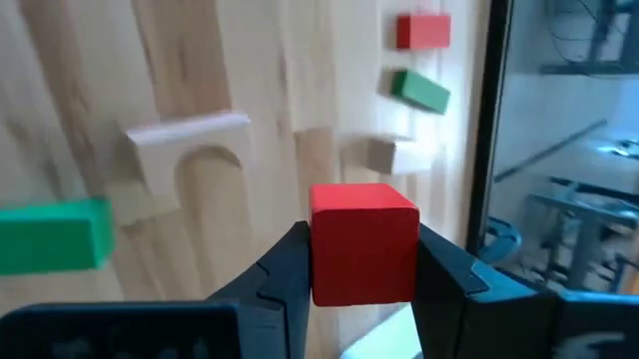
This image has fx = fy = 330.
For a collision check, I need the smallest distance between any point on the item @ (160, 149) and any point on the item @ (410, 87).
approx. 15.4 cm

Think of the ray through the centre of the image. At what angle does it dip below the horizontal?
approx. 49°

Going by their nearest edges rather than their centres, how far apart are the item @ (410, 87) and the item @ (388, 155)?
approx. 3.2 cm

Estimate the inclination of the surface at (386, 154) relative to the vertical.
approx. 4°

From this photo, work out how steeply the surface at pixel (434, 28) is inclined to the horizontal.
approx. 0°

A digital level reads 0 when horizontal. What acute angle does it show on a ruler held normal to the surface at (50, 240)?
approx. 69°

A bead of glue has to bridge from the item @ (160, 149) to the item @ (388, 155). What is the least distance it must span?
approx. 13.1 cm

